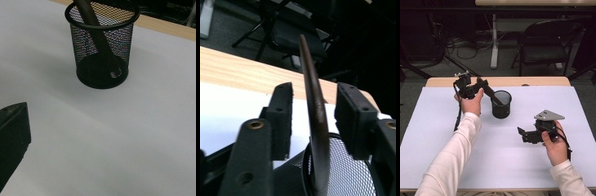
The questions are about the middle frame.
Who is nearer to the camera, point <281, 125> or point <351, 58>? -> point <281, 125>
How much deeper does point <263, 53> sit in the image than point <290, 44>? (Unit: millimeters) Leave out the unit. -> 498
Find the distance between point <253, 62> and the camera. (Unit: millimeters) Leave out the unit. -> 365
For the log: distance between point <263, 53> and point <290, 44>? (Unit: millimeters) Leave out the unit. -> 555
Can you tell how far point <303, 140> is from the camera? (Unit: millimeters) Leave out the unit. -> 288
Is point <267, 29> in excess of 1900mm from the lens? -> No.
